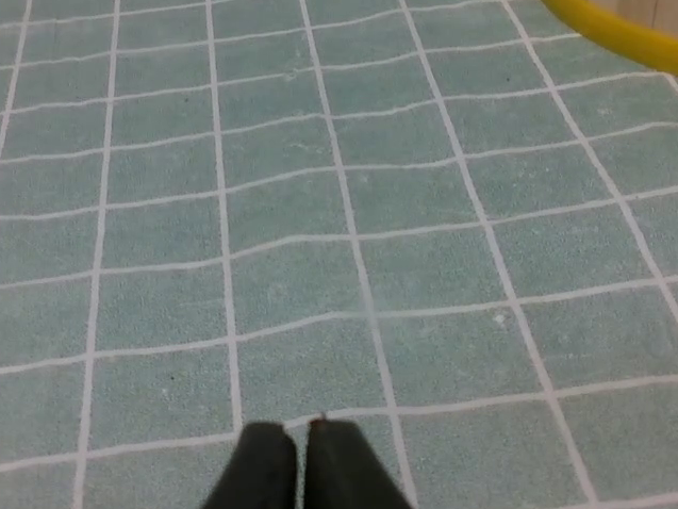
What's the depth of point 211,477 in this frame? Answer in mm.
278 mm

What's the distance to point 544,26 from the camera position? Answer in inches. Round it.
18 in

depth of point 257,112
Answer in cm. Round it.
41 cm

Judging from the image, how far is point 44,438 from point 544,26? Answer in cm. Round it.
29 cm

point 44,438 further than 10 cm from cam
yes

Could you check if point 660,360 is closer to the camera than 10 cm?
no

